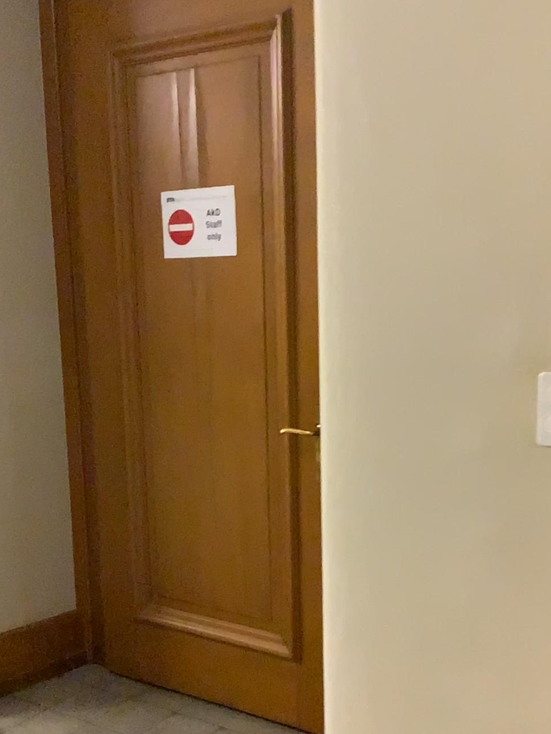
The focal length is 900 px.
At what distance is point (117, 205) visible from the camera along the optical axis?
307cm

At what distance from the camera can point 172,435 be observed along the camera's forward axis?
120 inches

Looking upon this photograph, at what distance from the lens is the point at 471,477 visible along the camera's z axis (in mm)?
1847

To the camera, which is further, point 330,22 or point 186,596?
point 186,596

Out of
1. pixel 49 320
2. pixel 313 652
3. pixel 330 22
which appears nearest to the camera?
pixel 330 22

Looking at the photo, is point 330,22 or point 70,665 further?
point 70,665

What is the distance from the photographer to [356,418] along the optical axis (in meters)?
1.98

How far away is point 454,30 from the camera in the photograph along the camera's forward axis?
178cm

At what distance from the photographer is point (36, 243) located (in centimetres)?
329

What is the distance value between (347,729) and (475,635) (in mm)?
426

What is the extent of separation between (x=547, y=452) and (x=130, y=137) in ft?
6.13

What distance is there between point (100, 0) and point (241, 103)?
69 centimetres

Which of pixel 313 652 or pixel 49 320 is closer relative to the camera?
pixel 313 652

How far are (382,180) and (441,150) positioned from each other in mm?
142

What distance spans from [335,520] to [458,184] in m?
0.78

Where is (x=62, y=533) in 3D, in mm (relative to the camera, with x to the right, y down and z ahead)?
(-809, 633, 3423)

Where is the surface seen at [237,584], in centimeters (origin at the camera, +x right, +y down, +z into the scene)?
(-13, 72, 298)

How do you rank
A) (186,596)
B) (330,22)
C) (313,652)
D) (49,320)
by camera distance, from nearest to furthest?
(330,22) < (313,652) < (186,596) < (49,320)

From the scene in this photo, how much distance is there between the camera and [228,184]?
2.82 meters

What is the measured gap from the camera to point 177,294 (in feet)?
9.77

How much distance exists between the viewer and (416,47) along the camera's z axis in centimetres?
182

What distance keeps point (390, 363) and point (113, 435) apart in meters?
1.52

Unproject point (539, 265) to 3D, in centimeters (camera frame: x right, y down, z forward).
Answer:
(50, -19, 172)
